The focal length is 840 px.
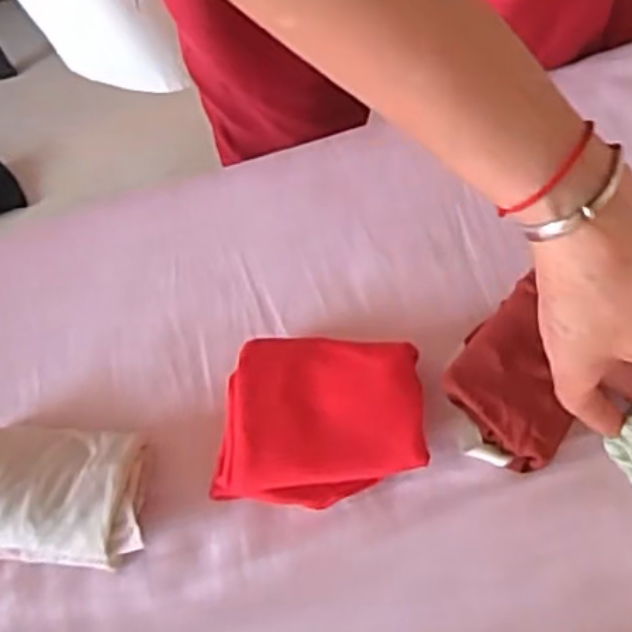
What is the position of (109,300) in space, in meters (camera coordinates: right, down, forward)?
(-0.115, -0.010, 0.507)

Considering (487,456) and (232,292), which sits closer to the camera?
(487,456)

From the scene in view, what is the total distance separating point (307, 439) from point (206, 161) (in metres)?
0.834

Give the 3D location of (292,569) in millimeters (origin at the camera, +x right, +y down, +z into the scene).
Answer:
(-9, 118, 415)

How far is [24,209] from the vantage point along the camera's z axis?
45.63 inches

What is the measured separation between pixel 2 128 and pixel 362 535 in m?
1.017

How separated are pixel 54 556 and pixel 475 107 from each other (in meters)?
0.292

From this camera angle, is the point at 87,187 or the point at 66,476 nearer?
the point at 66,476

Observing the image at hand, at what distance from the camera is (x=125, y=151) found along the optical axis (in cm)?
120.5

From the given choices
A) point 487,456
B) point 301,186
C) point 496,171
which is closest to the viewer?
point 496,171

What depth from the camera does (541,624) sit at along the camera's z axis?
0.385 meters

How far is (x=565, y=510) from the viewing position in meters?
0.407

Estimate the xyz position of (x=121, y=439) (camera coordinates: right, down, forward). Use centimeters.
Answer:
(-9.3, 5.9, 44.4)

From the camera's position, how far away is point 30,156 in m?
1.198

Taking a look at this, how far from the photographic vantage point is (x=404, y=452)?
409 mm

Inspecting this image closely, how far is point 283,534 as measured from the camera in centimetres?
42.6

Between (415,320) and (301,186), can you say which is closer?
(415,320)

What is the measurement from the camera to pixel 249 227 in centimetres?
51.7

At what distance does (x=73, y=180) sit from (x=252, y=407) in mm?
840

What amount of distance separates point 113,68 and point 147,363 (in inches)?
28.56

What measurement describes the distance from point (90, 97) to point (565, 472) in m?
1.007

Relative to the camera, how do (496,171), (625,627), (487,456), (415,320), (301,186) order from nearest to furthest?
(496,171), (625,627), (487,456), (415,320), (301,186)

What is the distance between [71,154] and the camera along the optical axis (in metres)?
1.200
